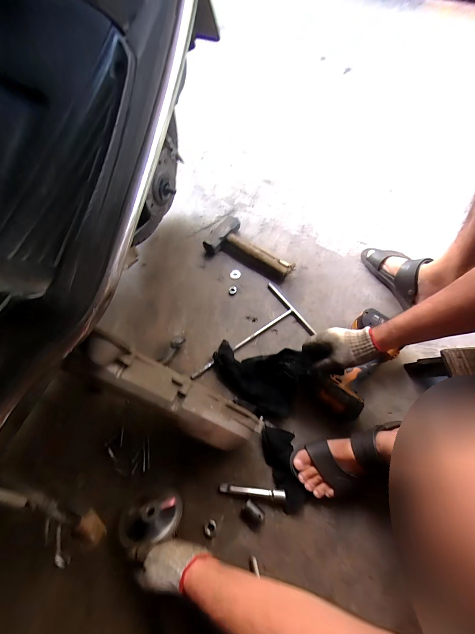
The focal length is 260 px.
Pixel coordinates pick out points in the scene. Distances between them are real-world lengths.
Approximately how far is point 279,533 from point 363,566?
0.15m

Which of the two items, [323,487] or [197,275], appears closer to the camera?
[323,487]

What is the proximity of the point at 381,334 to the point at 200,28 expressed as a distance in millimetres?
808

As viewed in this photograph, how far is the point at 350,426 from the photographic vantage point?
21.56 inches

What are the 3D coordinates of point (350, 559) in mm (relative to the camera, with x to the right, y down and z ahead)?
(207, 443, 460)

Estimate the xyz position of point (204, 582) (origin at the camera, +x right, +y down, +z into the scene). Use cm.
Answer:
(-4.1, 33.6, 31.2)

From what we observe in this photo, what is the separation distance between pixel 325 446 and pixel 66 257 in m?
0.52

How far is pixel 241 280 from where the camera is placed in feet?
2.42

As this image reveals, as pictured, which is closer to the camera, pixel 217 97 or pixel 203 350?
pixel 203 350

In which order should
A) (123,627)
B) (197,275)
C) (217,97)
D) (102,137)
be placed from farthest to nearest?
(217,97) → (197,275) → (123,627) → (102,137)

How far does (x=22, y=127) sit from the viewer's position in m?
0.22

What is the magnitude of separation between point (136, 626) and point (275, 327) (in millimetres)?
623

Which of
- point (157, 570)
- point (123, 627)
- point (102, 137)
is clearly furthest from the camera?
point (123, 627)

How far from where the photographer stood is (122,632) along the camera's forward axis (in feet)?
1.34

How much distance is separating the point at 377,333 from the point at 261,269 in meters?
0.38

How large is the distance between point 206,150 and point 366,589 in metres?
1.46

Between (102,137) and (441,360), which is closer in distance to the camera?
(102,137)

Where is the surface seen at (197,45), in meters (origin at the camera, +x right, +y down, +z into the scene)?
(-0.104, -0.705, 0.715)

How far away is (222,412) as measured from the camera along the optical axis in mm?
408

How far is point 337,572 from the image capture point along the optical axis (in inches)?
18.12

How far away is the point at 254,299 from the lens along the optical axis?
2.323ft

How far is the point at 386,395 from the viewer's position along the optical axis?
0.59 m

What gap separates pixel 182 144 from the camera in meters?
1.19
